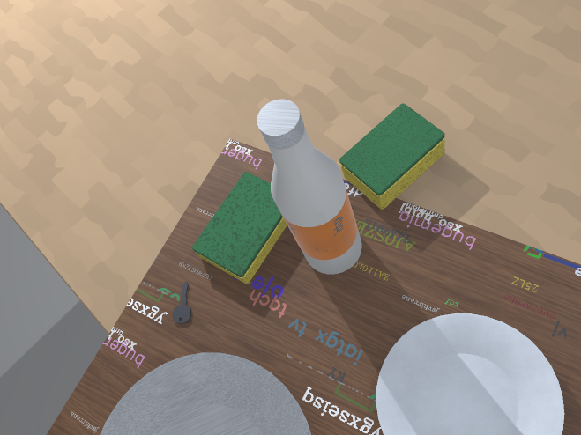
depth at the plate at (x=470, y=406): 19.9 inches
depth at the sponge at (x=242, y=229): 23.9 inches
depth at the key at (x=182, y=308): 24.0 inches
depth at the bottle at (x=309, y=191): 17.9 inches
depth at the spot at (x=333, y=185): 18.3 inches
depth at the spot at (x=30, y=127): 30.6 inches
true distance the sponge at (x=242, y=229) to the bottle at (x=309, y=191): 6.7 inches
